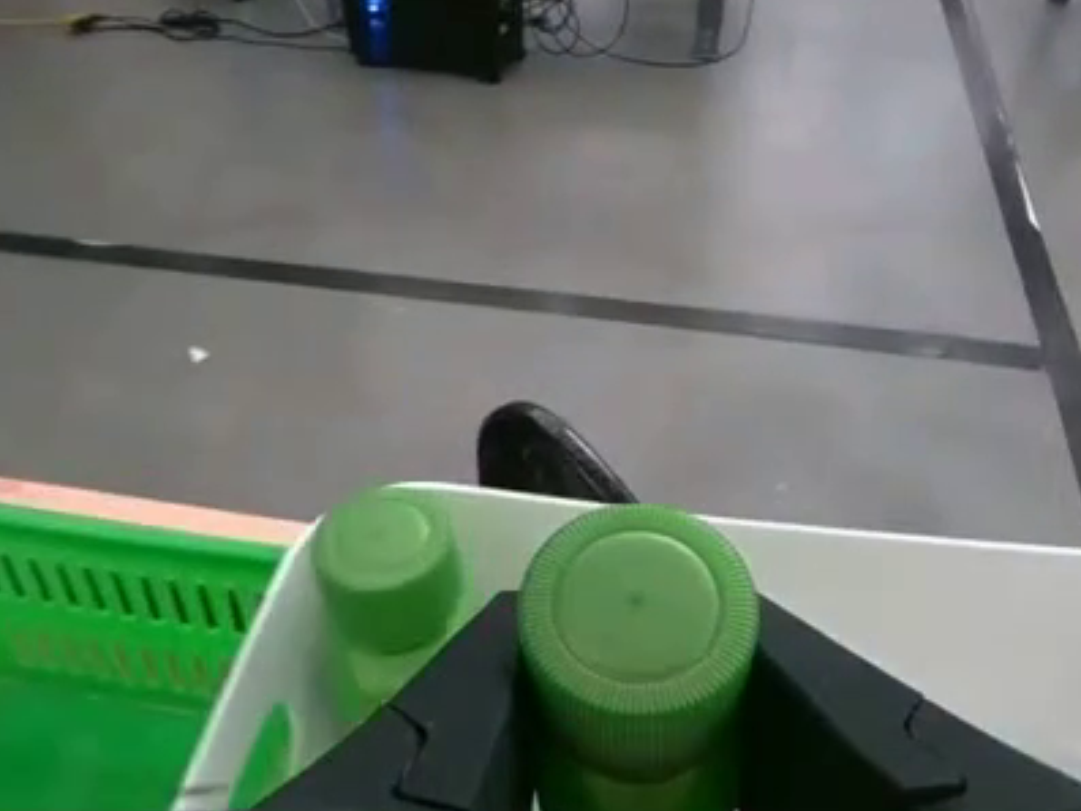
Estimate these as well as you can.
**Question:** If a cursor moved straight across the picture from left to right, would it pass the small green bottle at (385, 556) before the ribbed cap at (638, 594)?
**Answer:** yes

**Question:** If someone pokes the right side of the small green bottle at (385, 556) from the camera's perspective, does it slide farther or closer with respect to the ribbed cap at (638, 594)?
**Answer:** farther

